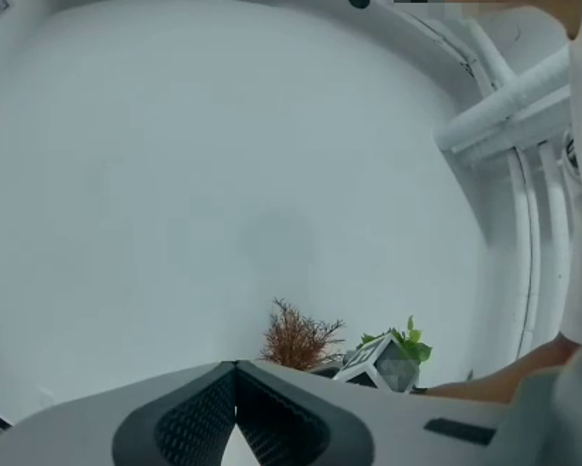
From this vantage point, how far off is the spot at pixel x=336, y=139 in meters? Answer in a sentence. Answer: The spot at pixel x=336, y=139 sits about 0.896 meters away.
Say the depth of the spot at pixel x=193, y=266. [meters] Answer in a sentence. Answer: I'd say 0.614 meters.
Of the spot at pixel x=350, y=238 and the spot at pixel x=123, y=343, is the latter farther from the camera? Answer yes or no. Answer: No
Which sits further from the lens, the spot at pixel x=282, y=92 or the spot at pixel x=309, y=300? Answer in a sentence. Answer: The spot at pixel x=282, y=92 is more distant.
what is distance between the spot at pixel x=350, y=238 and the spot at pixel x=41, y=224
[meters] Tell me briefly. Answer: Close to 1.159 meters.
What is the distance between the camera and the spot at pixel x=41, y=224 in meters? Answer in a sentence. Answer: The camera is 0.444 meters from the spot at pixel x=41, y=224.
Length of the straight line joining the spot at pixel x=282, y=92 and the spot at pixel x=336, y=139 in meters? Tell me briefly. Answer: About 0.299 meters, straight-line.
